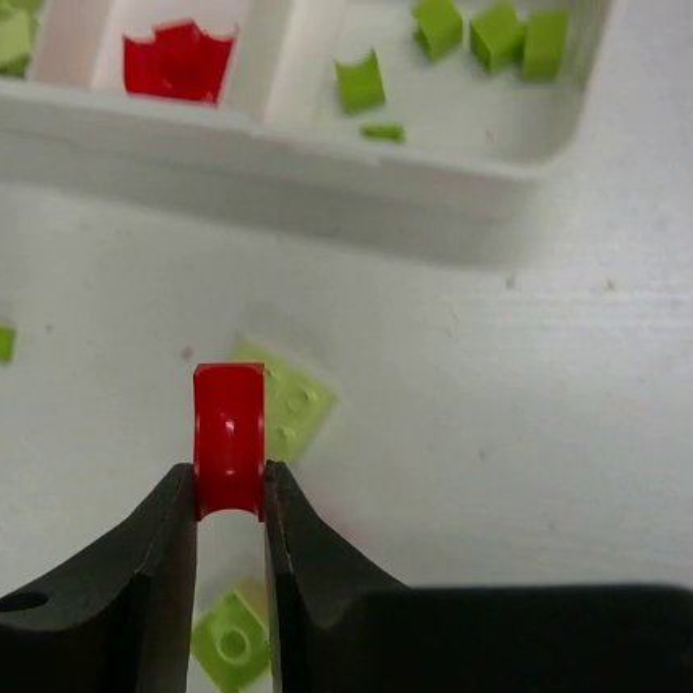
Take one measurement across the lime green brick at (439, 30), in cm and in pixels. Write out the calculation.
Actual span: about 1.6 cm
Opposite edges: (417, 30), (463, 30)
Span in the image = 463 - 417 = 46 px
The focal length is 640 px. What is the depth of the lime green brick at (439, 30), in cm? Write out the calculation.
Distance = focal length * actual span / span in the image = 640 * 1.6 / 46 = 22.3 cm
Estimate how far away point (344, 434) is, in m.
0.249
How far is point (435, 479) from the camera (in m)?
0.238
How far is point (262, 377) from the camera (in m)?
0.147
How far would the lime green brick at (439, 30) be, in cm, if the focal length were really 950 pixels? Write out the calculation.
Distance = focal length * actual span / span in the image = 950 * 1.6 / 46 = 33.0 cm
